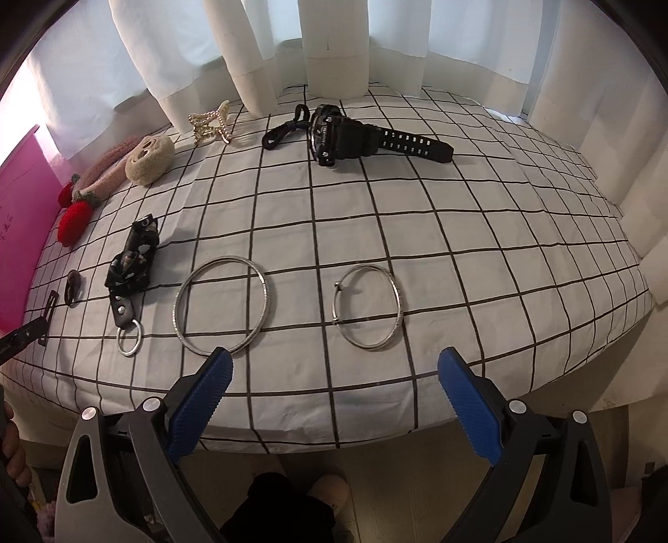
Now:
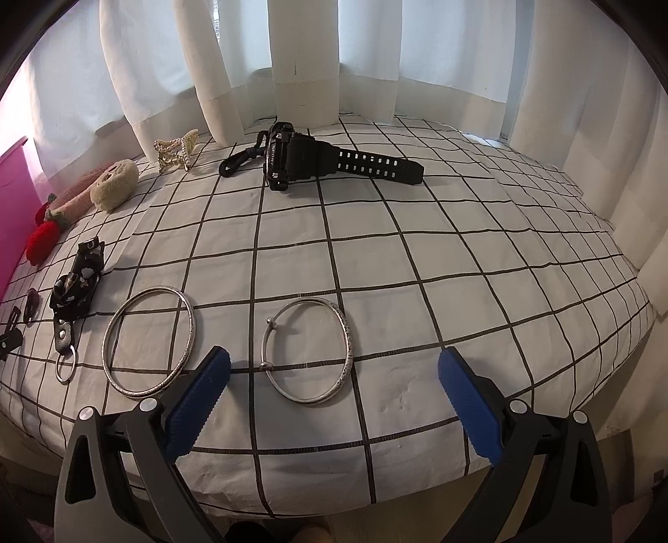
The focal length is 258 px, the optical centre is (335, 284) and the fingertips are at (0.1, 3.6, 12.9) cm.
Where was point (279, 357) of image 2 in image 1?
[346, 312]
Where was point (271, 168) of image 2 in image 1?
[321, 148]
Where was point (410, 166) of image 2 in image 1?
[441, 147]
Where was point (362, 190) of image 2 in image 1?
[400, 167]
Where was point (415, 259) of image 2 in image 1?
[447, 234]
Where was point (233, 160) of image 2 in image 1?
[274, 133]
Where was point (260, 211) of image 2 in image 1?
[311, 185]
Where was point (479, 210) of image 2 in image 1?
[500, 191]
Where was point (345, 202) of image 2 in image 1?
[386, 179]
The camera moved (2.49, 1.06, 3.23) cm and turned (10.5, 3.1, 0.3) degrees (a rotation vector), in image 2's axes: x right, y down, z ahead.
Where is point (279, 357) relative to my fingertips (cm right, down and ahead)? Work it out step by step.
Match in image 1: (346, 312)
Lens distortion: small
Corrected for the turn = (346, 312) rotated by (-10.5, -3.1, -0.3) degrees = (332, 361)
Parallax in x = 332 − 279 = 53 px
Pixels from centre = 332 − 335 = -3 px
Depth = (focal length × move right − pixels from centre × move ahead) ÷ parallax = (258 × 2.49 − (-3) × 3.23) ÷ 53 = (642.42 − (-9.69)) ÷ 53 = 652.11 ÷ 53 = 12.3 cm
Right of the camera ≈ -2.8 cm
Down from the camera ≈ 3.6 cm
Offset = (right, down, depth) − fingertips = (-2.8, 3.6, 12.3) − (0.1, 3.6, 12.9) = (-2.9, 0.0, -0.6) cm
Would the fingertips close on that exact spot? maybe
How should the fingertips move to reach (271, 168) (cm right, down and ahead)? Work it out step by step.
Match in image 1: (321, 148)
Lens distortion: too large to triangulate
Depth ≈ 16.8 cm
Right of the camera ≈ -4.6 cm
Down from the camera ≈ -8.4 cm
Offset = (right, down, depth) − fingertips = (-4.6, -8.4, 16.8) − (0.1, 3.6, 12.9) = (-4.7, -12.0, 3.9) cm
Would the fingertips close on that exact spot? no
